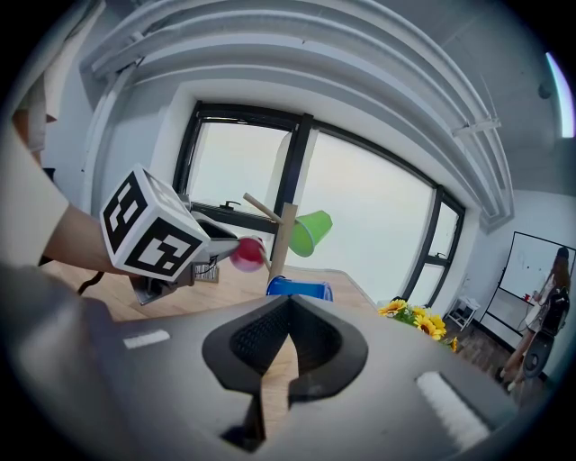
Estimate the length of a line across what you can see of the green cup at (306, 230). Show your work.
Physical span: about 5.1 cm
Endpoints: (295, 221), (320, 240)
Span in the image = sqrt((320 - 295)^2 + (240 - 221)^2) = 31 px
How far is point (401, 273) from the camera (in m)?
1.30
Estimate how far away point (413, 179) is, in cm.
110.8
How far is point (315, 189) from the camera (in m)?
1.07
